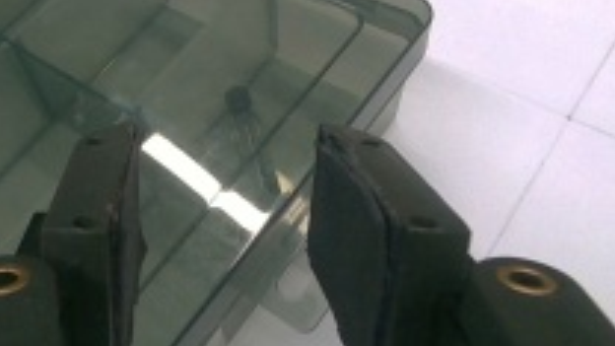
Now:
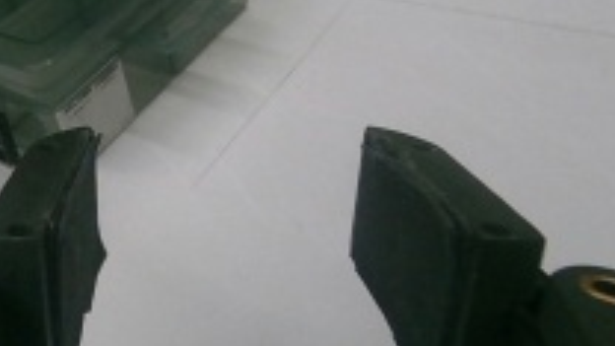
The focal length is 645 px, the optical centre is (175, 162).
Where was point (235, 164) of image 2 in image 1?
out of view
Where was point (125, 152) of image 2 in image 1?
out of view
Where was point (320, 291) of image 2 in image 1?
out of view
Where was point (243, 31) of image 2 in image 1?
hidden
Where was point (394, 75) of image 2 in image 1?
out of view
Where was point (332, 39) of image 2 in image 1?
[537, 221]
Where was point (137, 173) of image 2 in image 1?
out of view
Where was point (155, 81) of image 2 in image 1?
[263, 292]
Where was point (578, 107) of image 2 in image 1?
out of view
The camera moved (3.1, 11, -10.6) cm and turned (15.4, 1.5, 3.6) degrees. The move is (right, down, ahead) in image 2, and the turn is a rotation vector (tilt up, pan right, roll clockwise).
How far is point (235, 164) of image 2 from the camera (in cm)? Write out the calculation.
Same point in image 1: out of view, so can't triangulate
Depth by eye ≈ 23.2 cm
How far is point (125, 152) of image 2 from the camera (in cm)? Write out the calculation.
Same point in image 1: out of view, so can't triangulate
Depth by eye ≈ 24.7 cm
